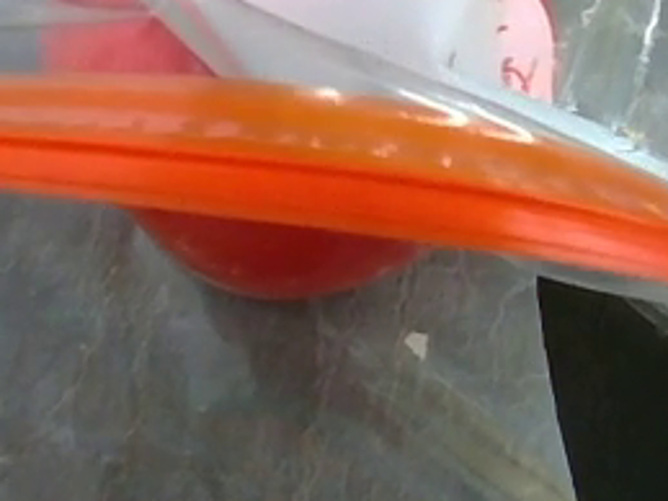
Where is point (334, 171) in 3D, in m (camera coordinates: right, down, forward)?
(0.000, -0.006, 0.081)

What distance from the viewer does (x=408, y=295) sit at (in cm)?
18.7

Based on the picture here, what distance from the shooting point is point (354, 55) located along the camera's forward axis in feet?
0.32

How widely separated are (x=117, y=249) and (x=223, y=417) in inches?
1.50

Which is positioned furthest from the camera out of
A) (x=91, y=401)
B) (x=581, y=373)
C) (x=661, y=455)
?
(x=91, y=401)

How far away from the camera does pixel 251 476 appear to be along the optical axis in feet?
0.57

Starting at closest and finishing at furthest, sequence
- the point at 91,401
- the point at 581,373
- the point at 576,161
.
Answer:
1. the point at 576,161
2. the point at 581,373
3. the point at 91,401

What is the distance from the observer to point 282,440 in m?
0.18

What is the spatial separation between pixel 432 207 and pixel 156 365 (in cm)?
11.1

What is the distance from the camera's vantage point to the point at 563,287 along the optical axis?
0.465 ft

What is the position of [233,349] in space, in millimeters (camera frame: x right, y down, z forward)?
(-18, 17, 183)

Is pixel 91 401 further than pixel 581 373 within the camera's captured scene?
Yes

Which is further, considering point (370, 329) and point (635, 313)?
point (370, 329)

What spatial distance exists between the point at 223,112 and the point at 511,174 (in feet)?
0.08

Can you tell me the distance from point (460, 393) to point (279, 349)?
3.2cm

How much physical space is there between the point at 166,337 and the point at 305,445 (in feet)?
0.10

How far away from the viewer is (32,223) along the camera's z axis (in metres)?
0.19

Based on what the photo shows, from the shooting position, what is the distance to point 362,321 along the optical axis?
18.5 centimetres

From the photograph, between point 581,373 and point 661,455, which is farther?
point 581,373

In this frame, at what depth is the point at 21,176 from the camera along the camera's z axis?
3.38 inches

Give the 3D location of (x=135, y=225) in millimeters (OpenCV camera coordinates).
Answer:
(-38, -5, 192)

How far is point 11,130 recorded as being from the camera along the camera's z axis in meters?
0.09
